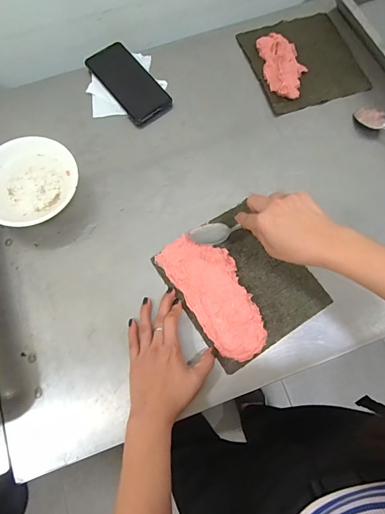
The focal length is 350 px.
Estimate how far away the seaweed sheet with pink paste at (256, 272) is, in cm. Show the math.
Opposite edges: (210, 221), (289, 333)
True size across the line of sight: about 19.3 cm
Size in pixels = sqrt((289 - 210)^2 + (333 - 221)^2) = 137 px
Depth = focal length * true size / size in pixels = 350 * 19.3 / 137 = 49.3 cm
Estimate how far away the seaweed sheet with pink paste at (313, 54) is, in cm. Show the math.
Opposite edges: (236, 36), (371, 88)
True size across the line of sight: about 25.6 cm
Size in pixels = sqrt((371 - 236)^2 + (88 - 36)^2) = 145 px
Depth = focal length * true size / size in pixels = 350 * 25.6 / 145 = 61.8 cm
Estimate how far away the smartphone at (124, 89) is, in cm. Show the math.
Opposite edges: (101, 50), (157, 117)
True size across the line of sight: about 15.2 cm
Size in pixels = sqrt((157 - 101)^2 + (117 - 50)^2) = 87 px
Depth = focal length * true size / size in pixels = 350 * 15.2 / 87 = 61.1 cm
